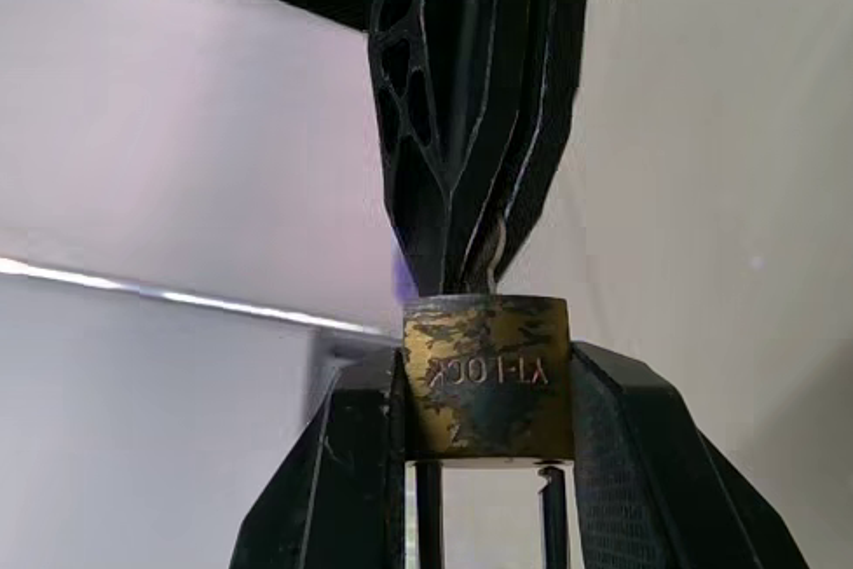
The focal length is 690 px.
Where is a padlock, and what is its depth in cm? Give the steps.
Location: (485, 358)
Endpoints: (484, 296), (490, 465)
Apparent span = sqrt((490 - 484)**2 + (465 - 296)**2) = 169 px
True span ~ 2.3 cm
Depth = focal length * true span / apparent span = 690 * 2.3 / 169 = 9.4 cm
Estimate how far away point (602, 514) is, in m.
0.079
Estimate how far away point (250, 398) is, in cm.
84.2
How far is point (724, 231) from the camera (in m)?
0.243
